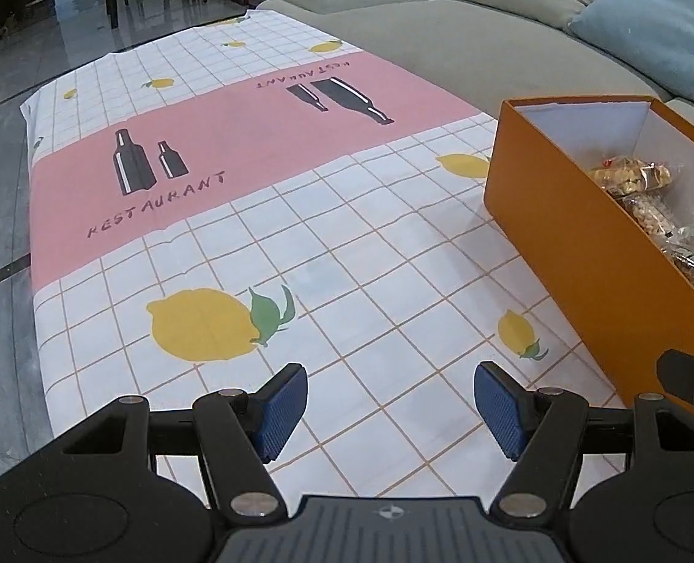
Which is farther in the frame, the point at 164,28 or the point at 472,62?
the point at 164,28

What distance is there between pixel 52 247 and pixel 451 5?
0.991 meters

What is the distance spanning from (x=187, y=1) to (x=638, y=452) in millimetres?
3721

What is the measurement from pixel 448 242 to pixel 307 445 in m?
0.215

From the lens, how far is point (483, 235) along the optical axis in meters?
0.401

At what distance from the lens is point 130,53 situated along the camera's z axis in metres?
0.815

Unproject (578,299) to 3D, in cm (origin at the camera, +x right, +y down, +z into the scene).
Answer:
(17.5, 1.5, 31.5)

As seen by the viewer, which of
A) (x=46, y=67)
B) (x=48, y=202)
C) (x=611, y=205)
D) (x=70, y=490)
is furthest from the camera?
(x=46, y=67)

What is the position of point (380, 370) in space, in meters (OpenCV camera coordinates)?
(0.023, 0.062, 0.313)

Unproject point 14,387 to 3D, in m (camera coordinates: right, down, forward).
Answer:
(-0.691, 0.223, 0.738)

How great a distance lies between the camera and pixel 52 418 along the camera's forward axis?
287 mm

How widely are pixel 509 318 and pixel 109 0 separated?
11.263 ft

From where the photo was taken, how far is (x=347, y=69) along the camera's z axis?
26.13 inches

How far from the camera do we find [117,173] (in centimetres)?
48.9

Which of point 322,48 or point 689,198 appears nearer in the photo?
point 689,198

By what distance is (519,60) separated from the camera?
2.259 feet

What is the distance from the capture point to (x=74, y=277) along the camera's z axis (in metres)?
0.381

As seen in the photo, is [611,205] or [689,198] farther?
[689,198]

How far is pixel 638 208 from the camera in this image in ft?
1.182

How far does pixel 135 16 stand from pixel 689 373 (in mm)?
3629

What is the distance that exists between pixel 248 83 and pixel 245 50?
0.169 m

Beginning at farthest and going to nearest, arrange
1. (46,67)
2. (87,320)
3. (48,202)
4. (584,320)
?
(46,67)
(48,202)
(87,320)
(584,320)

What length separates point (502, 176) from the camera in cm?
38.6
